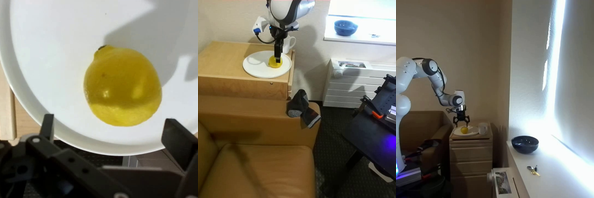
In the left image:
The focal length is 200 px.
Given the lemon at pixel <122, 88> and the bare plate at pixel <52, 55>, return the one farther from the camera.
bare plate
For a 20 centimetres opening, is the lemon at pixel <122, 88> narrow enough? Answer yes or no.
yes
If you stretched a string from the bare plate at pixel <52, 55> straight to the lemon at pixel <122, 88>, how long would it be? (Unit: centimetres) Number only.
8.3
